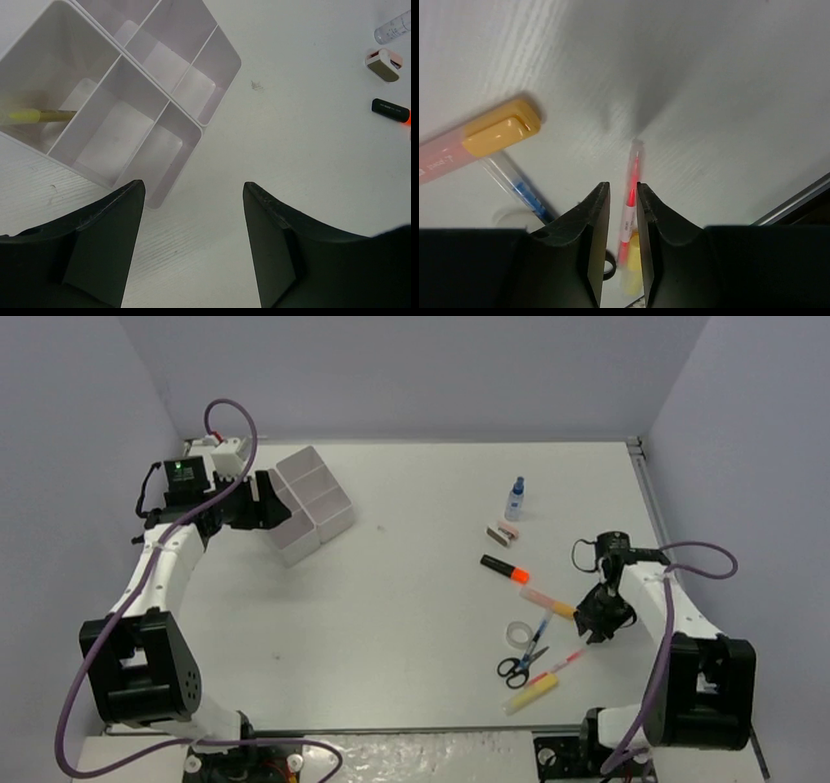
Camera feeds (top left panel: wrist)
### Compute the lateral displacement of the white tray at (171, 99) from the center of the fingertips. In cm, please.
Looks like 2.3cm to the left.

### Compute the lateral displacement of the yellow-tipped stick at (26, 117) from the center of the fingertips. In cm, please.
Looks like 12.5cm to the left.

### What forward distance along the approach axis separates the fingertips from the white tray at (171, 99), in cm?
Close to 10.0cm.

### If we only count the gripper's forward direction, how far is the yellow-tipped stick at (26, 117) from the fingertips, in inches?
2.3in more.

